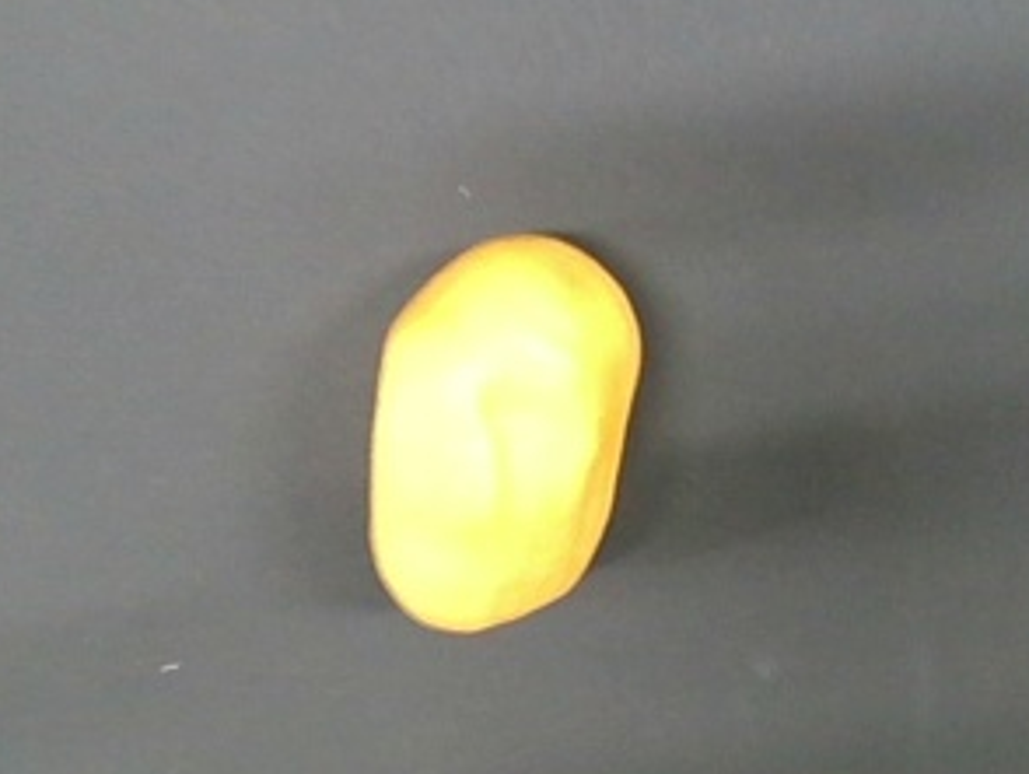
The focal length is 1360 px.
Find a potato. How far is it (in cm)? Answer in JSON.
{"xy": [498, 432], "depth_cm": 28.8}
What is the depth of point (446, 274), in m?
0.30
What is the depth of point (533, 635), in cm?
36.1
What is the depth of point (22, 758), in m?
0.37
